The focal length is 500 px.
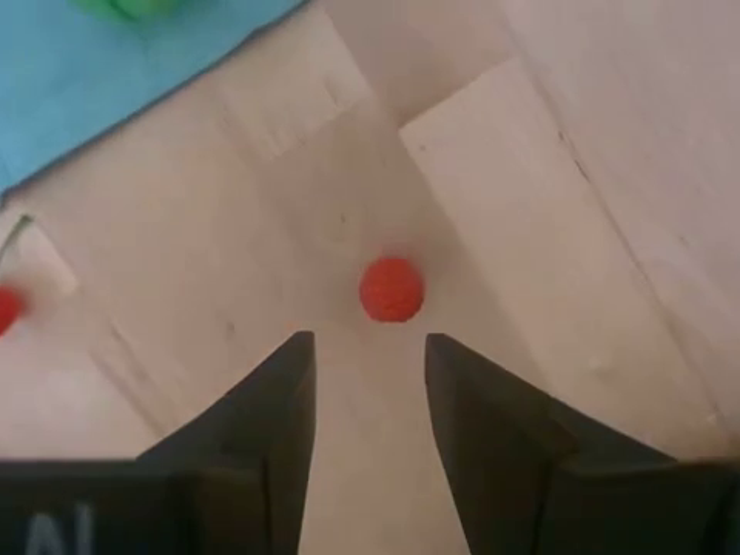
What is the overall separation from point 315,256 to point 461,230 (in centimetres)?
5.5

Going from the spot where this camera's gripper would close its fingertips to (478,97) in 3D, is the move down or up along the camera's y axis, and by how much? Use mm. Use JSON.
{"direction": "up", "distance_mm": 78}

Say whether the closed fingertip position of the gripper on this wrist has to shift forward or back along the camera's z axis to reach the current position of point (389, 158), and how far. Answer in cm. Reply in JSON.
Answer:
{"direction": "forward", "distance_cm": 6.8}

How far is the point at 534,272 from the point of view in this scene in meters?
0.184

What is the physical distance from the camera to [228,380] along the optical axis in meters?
0.207

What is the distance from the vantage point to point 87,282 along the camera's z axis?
0.201m

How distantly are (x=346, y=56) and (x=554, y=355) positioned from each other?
13.1cm

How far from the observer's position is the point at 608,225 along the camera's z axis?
0.177 m

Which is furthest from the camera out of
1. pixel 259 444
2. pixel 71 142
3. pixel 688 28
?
pixel 71 142

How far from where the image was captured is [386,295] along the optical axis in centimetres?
17.5

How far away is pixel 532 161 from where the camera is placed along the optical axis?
17.4cm

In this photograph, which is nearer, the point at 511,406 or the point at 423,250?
the point at 511,406

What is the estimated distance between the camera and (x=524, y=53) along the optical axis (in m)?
0.165

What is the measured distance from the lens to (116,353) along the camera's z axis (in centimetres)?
20.9

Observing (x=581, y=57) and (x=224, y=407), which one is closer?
(x=224, y=407)

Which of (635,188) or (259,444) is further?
(635,188)

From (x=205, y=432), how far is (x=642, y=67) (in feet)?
0.559

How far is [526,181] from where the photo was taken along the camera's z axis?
17.6cm

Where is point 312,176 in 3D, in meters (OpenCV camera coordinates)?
(-0.021, -0.037, 0.181)

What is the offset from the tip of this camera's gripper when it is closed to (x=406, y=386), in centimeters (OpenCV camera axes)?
(1.2, 2.5, 9.0)

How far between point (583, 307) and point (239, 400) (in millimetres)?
149

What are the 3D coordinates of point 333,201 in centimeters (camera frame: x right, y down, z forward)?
(-1.4, -2.8, 18.3)

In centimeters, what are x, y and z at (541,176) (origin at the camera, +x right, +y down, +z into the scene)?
(5.8, -3.4, 17.5)

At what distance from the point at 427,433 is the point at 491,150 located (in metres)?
0.112

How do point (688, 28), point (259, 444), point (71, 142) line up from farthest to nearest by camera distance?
point (71, 142), point (688, 28), point (259, 444)

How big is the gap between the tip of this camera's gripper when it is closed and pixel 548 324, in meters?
0.100

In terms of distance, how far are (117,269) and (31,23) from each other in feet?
0.313
